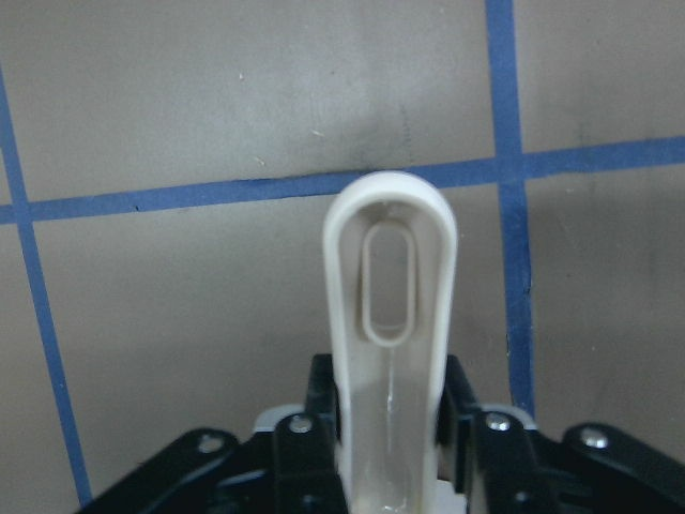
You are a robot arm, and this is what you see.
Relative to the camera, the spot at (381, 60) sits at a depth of 0.20 metres.
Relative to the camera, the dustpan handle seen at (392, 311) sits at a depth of 0.22 metres.
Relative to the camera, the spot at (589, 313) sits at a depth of 0.20 metres.
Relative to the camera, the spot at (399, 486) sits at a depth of 0.17 metres.
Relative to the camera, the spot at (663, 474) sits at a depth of 0.09 metres.
